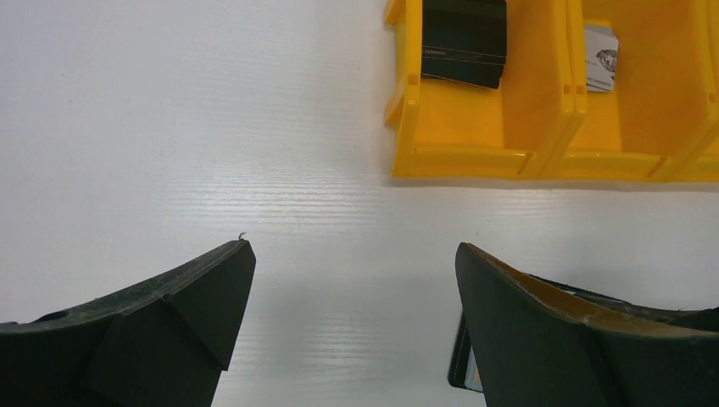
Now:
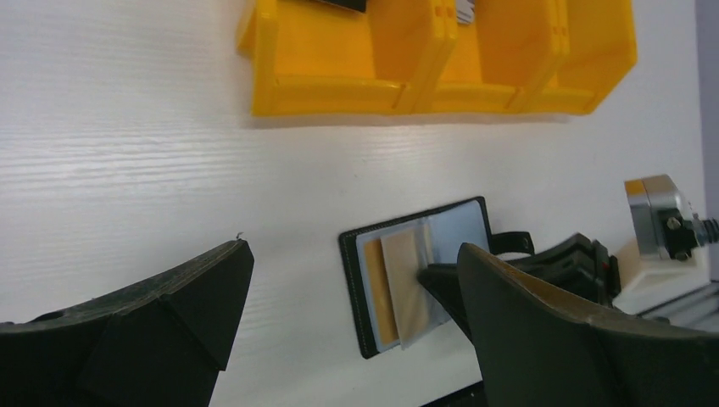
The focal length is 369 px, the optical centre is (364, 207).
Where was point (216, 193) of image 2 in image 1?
[356, 237]
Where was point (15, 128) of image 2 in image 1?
[233, 179]
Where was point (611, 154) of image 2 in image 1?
out of view
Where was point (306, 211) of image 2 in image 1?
[429, 261]
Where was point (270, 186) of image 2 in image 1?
[400, 236]
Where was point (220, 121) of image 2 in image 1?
[365, 179]
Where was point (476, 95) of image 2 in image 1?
[610, 163]
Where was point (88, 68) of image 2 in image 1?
[280, 138]
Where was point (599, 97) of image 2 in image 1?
out of view
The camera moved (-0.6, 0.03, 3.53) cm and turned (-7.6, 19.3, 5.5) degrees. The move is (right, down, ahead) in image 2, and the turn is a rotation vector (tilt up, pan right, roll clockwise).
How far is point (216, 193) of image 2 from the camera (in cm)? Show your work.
In image 1: (356, 237)
Lens distortion: small
Without the rotation = (356, 237) rotated by (7.6, -19.3, -5.5) degrees = (227, 195)
Shift in x = 227 - 216 = 11 px
Pixels from centre = 227 - 364 = -137 px
Depth = (focal length · move right - pixels from centre · move ahead) / shift = (369 · (-0.6) - (-137) · 3.53) / 11 = (-221.4 - (-483.61)) / 11 = 262.21 / 11 = 23.8 cm
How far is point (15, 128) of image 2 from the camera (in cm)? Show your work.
In image 1: (233, 179)
Lens distortion: small
Without the rotation = (233, 179) rotated by (7.6, -19.3, -5.5) degrees = (57, 140)
Shift in x = 57 - 15 = 42 px
Pixels from centre = 57 - 364 = -307 px
Depth = (focal length · move right - pixels from centre · move ahead) / shift = (369 · (-0.6) - (-307) · 3.53) / 42 = (-221.4 - (-1083.71)) / 42 = 862.31 / 42 = 20.5 cm
